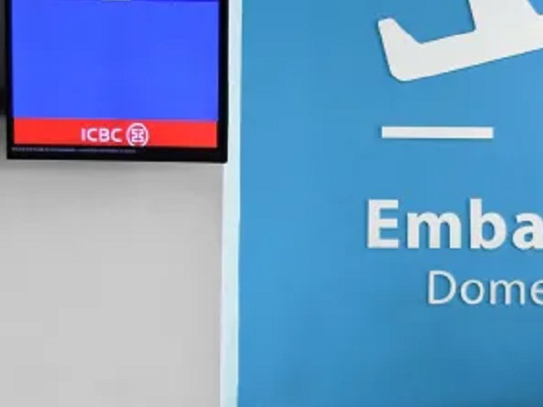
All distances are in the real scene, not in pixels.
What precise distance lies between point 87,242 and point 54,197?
0.53 ft

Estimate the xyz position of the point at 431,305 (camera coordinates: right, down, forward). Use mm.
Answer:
(579, 371, 4413)

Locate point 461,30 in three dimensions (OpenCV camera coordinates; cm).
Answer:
(69, -63, 445)

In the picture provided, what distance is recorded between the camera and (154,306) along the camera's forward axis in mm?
3732

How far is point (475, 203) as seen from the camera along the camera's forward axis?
441 cm

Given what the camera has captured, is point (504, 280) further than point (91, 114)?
Yes

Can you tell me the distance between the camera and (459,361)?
14.4 feet

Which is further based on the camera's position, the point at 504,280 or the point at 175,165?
the point at 504,280

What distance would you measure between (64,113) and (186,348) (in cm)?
77

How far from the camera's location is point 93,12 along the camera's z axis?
355 cm

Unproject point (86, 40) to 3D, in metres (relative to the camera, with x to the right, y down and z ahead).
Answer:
(-0.51, -0.45, 3.54)

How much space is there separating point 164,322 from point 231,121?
0.70 meters

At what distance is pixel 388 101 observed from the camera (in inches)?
176

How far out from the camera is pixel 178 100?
3.54m

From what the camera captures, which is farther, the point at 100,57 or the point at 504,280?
the point at 504,280

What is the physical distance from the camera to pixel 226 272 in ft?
12.7

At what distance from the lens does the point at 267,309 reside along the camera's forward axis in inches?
176

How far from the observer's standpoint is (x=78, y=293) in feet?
12.3

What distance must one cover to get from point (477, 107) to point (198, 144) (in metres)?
1.31

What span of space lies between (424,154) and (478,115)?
24cm

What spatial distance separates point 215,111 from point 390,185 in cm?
109
